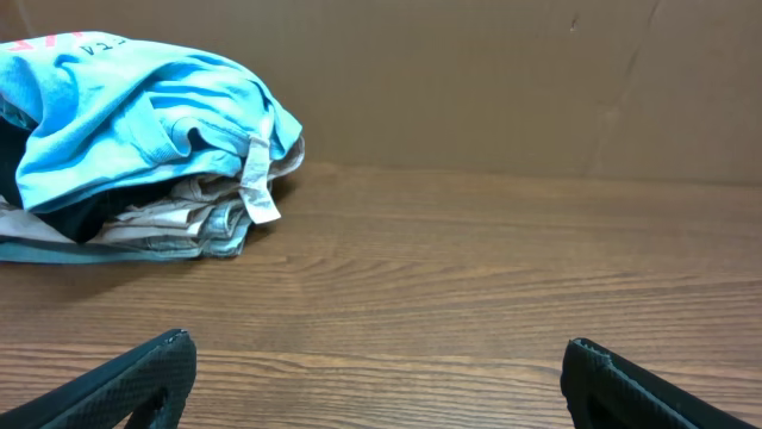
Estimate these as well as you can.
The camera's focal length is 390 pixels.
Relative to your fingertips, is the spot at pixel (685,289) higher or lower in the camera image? higher
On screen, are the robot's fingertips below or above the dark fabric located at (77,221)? below
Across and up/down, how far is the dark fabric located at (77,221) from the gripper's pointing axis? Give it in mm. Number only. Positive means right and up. [-230, -59]
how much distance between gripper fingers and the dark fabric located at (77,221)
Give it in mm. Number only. 302
